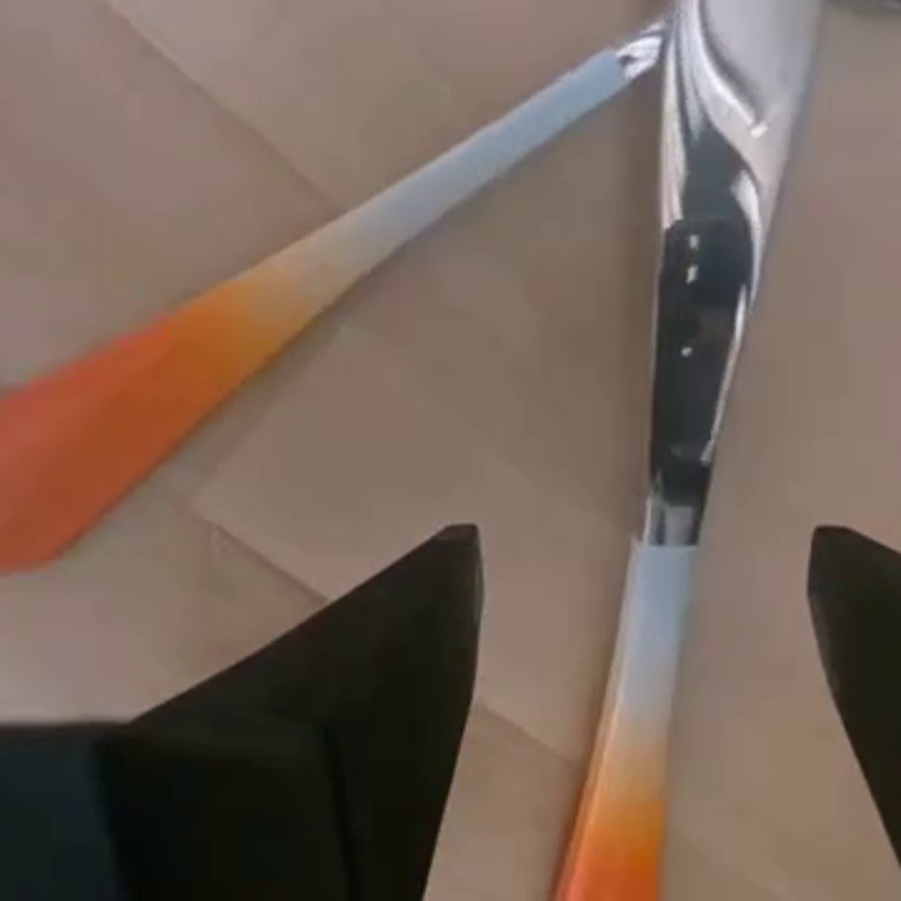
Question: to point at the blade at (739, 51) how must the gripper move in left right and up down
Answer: right: 1 cm / up: 7 cm

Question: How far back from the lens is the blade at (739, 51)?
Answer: about 10 cm

